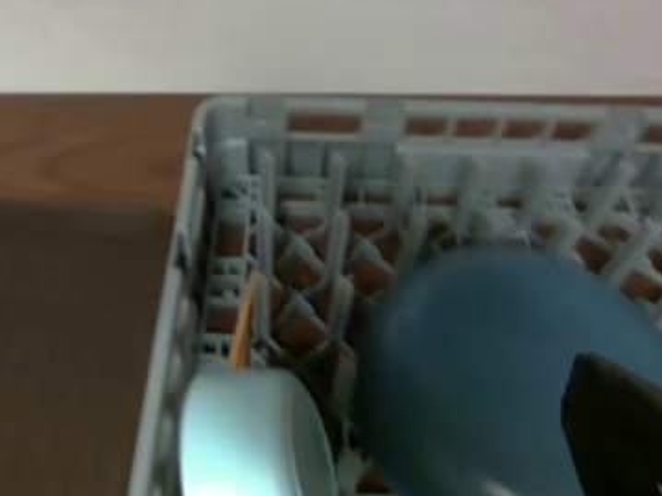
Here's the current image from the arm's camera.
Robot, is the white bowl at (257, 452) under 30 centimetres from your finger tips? yes
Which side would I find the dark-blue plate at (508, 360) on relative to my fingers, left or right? My answer: right.
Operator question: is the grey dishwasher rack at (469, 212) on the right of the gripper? yes
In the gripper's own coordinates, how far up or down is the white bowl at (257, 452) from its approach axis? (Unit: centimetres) The gripper's vertical error to the white bowl at (257, 452), expressed in its own frame, is 15.4 centimetres down.
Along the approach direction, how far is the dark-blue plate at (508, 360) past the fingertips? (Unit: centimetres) Estimated 19.4 centimetres.
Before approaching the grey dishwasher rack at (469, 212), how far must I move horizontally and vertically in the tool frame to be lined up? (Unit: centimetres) The gripper should go 17.1 centimetres to the right and 15.3 centimetres down.
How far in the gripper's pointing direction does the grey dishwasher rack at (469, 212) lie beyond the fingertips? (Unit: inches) 14.8 inches along the approach axis.
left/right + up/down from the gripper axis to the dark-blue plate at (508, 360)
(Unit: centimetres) The in-plane displacement from the gripper axis to the dark-blue plate at (508, 360) amounts to 13.8 centimetres to the right and 15.4 centimetres down.
